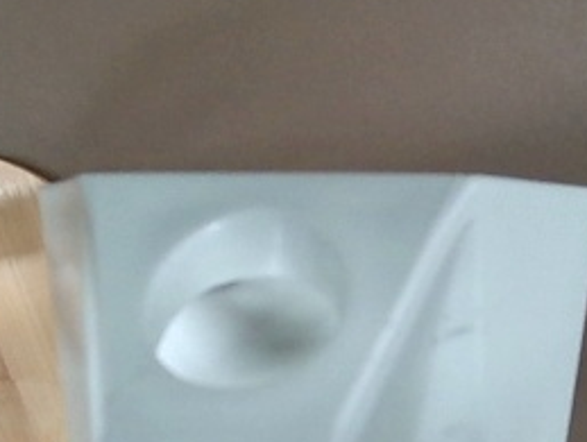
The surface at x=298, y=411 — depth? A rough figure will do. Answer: 10 cm.
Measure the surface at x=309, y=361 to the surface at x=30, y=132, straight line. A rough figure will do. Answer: 28 cm.
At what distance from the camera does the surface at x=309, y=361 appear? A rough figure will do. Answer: 10 cm.
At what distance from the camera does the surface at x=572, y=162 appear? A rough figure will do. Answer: 38 cm.
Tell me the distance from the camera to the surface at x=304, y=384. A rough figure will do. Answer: 10 cm.
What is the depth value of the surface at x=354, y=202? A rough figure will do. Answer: 11 cm.
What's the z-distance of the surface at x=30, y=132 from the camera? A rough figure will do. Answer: 36 cm.
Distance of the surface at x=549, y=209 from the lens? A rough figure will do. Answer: 12 cm.
